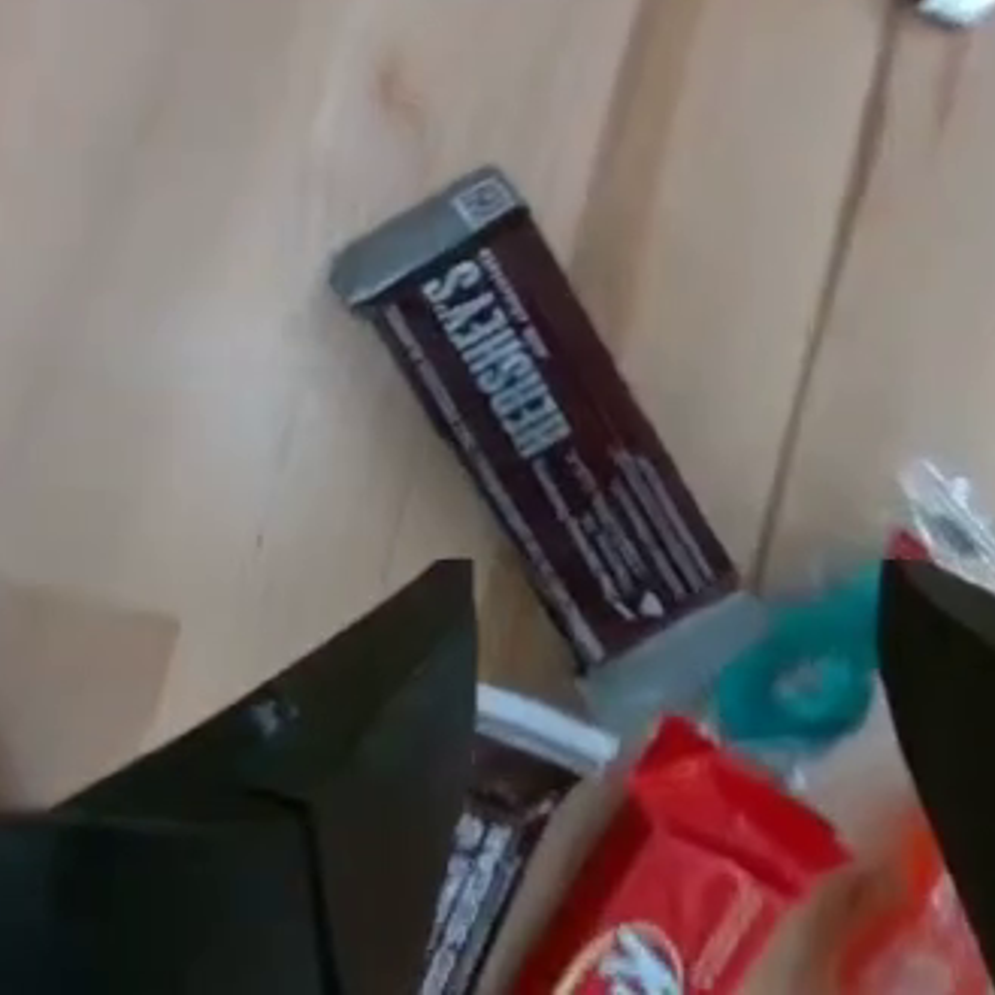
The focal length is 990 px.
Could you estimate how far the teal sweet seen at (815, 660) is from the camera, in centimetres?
16.4 cm
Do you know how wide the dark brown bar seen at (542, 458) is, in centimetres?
2.8 cm
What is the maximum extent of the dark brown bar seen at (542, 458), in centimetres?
7.7 cm
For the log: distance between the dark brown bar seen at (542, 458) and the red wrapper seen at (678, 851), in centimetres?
6.5 cm
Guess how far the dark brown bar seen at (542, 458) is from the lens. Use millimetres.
153 mm
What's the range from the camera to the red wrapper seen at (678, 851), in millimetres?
154 mm
